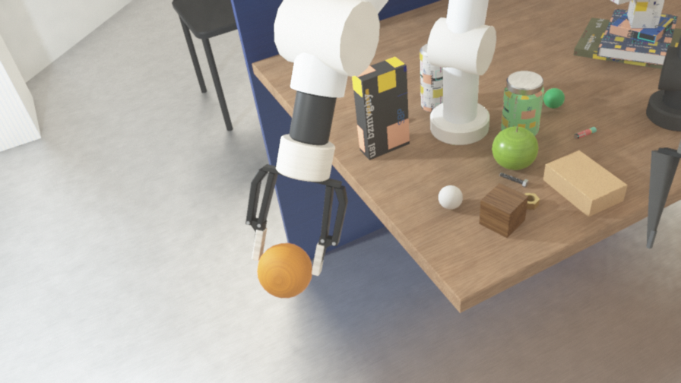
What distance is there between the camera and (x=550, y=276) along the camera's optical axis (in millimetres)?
1806

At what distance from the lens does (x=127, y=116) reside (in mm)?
2761

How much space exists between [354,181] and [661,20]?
78.2cm

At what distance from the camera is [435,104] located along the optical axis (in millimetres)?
1207

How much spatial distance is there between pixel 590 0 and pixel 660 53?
0.363 meters

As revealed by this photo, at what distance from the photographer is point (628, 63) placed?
1288mm

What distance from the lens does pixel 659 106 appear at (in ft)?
3.623

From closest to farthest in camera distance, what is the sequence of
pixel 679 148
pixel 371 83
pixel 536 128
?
1. pixel 679 148
2. pixel 371 83
3. pixel 536 128

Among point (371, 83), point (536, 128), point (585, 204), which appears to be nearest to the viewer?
point (585, 204)

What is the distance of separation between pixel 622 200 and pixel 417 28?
73.7cm

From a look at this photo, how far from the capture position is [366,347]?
5.528 ft

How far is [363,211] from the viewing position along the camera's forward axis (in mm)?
1951

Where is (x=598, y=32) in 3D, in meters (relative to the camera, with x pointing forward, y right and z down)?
(1.369, 0.589, -0.364)

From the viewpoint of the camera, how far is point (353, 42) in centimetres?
67.3

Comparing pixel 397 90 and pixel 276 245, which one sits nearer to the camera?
pixel 276 245

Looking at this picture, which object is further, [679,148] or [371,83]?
[371,83]

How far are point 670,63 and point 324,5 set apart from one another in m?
0.703

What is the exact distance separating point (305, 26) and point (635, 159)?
68.7 centimetres

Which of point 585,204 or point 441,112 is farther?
point 441,112

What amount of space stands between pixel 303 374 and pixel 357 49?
3.838ft

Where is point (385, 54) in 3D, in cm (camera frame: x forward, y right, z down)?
(143.2, 10.8, -32.8)

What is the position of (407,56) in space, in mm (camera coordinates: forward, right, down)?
(1413, 157, -318)

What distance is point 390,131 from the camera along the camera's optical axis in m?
1.112
